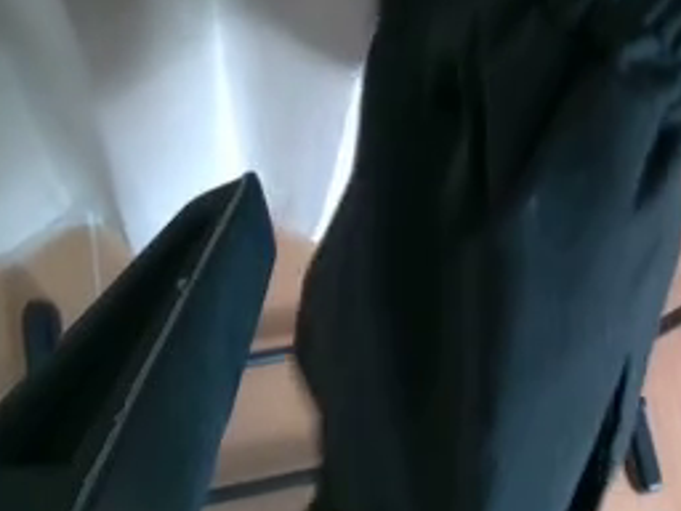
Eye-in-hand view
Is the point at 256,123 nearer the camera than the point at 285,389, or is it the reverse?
the point at 256,123
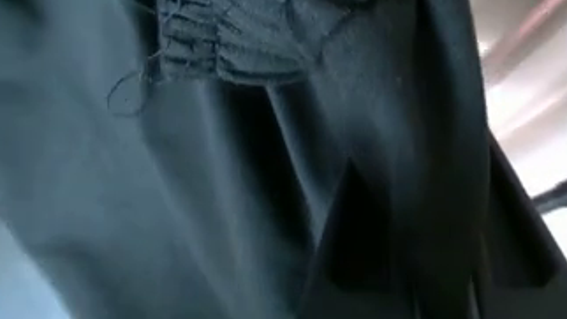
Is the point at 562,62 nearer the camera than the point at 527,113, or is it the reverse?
the point at 562,62
